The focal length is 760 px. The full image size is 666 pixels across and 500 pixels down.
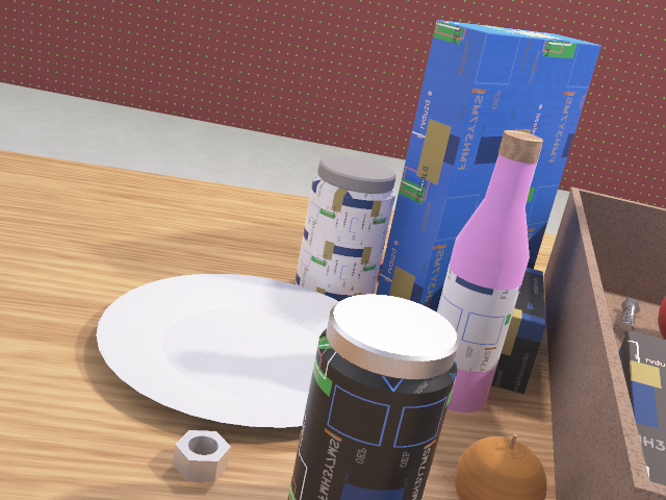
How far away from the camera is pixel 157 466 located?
0.504m

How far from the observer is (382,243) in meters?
0.767

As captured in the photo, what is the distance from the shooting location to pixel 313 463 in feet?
1.417

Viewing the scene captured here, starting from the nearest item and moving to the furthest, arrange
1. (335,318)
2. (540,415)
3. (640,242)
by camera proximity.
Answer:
1. (335,318)
2. (540,415)
3. (640,242)

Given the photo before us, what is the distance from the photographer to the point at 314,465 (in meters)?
0.431

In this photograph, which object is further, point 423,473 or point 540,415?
point 540,415

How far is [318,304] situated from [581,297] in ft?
0.805

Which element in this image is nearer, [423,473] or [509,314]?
[423,473]

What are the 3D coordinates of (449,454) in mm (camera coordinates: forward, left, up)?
(574, -88, -155)

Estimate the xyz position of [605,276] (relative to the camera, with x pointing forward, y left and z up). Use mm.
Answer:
(940, -339, -33)

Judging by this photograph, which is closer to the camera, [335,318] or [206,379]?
[335,318]

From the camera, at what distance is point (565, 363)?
2.138 feet

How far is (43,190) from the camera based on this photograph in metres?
0.929

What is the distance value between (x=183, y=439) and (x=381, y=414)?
0.170 meters

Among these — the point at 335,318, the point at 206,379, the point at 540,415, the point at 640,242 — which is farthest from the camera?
the point at 640,242

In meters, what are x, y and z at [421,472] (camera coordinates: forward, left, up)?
(0.432, -0.051, -0.127)

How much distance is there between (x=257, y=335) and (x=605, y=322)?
29.7 cm

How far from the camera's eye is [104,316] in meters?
0.642

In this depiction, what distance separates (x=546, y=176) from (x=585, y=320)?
0.848 ft

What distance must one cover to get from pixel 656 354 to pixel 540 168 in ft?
0.956

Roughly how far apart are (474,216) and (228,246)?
0.358m

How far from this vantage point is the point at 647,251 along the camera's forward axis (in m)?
0.918

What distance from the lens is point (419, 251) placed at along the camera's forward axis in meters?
0.756
